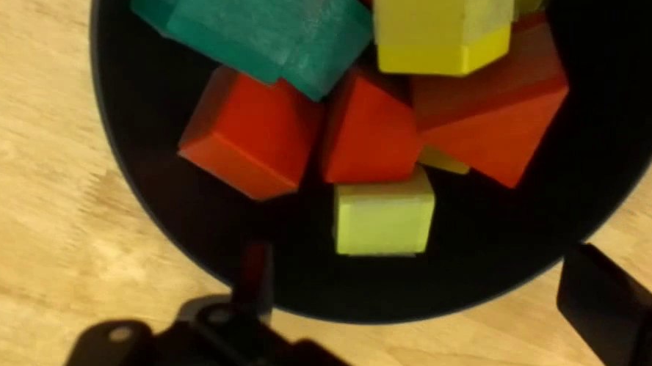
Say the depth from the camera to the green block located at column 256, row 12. 16.4 centimeters
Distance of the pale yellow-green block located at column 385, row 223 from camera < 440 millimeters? yes
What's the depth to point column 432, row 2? 14.7 centimeters
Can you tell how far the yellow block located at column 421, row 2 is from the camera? 14.8 centimeters
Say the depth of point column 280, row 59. 17.6 centimeters
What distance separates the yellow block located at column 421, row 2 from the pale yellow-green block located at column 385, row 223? 7.7 centimeters
